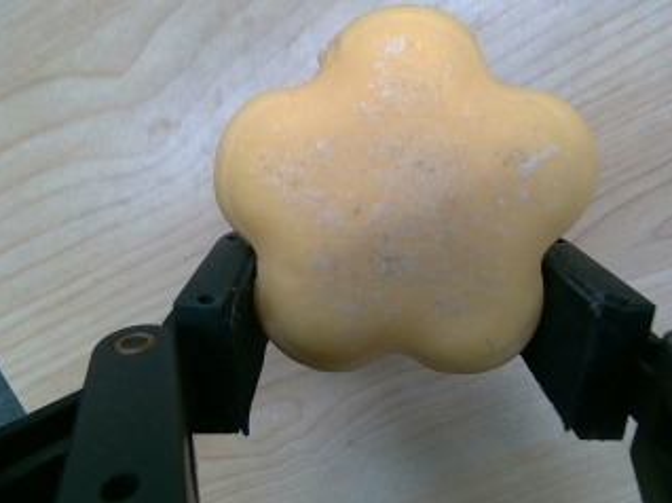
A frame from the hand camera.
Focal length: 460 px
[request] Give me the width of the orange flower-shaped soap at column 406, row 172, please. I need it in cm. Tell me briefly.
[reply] It measures about 5.9 cm.
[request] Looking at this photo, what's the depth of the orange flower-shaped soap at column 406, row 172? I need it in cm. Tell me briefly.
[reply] Around 6.8 cm.
